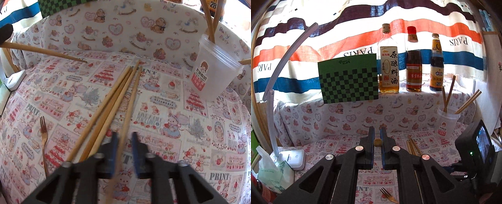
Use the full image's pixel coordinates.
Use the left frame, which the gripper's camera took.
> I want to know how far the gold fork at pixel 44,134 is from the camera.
12.4 centimetres.
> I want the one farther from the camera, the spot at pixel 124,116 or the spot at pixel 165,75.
The spot at pixel 165,75.
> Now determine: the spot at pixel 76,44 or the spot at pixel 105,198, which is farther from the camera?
The spot at pixel 76,44.
